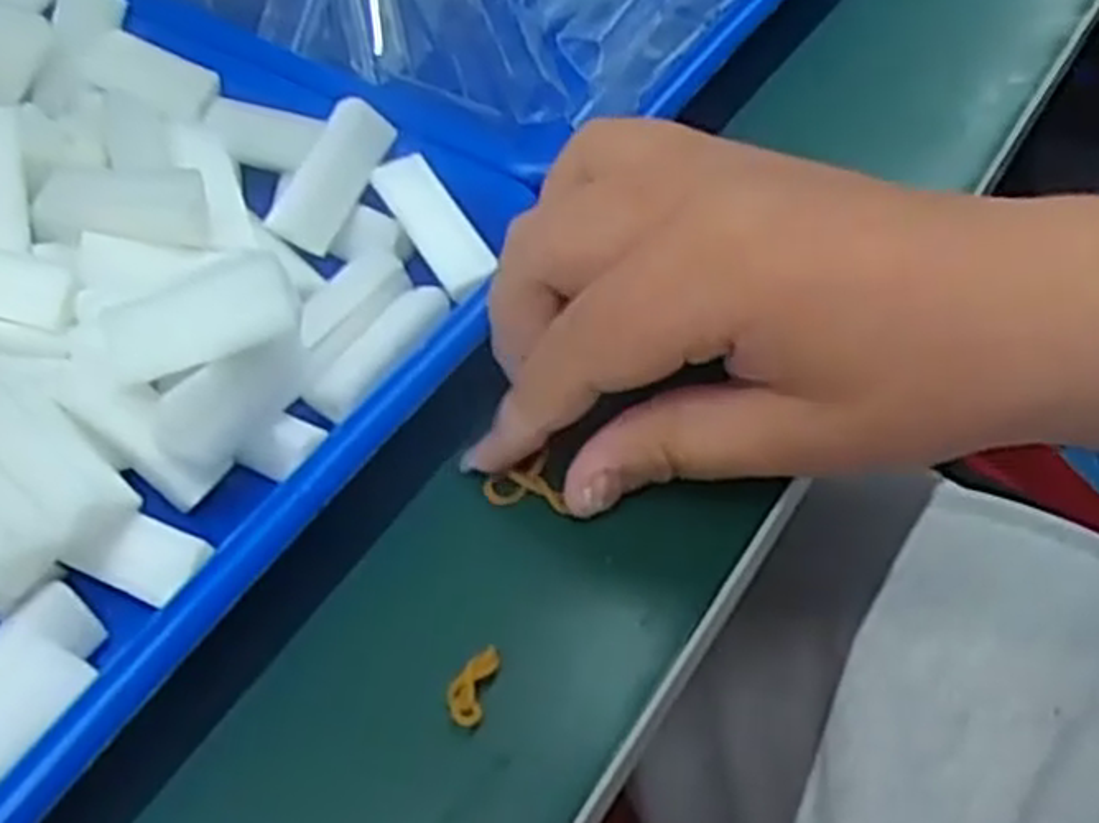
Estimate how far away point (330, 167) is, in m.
0.34
